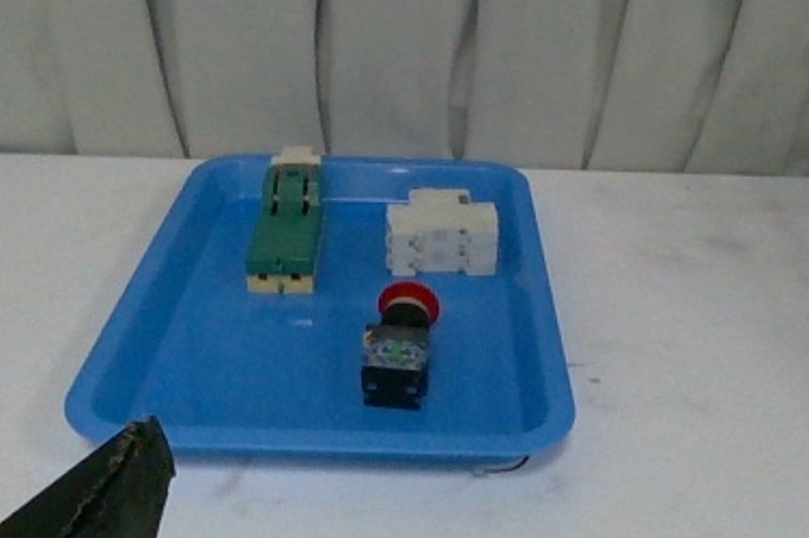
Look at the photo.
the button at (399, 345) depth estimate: 481 millimetres
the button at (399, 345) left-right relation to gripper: left
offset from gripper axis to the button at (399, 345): 23 millimetres left, then 218 millimetres down
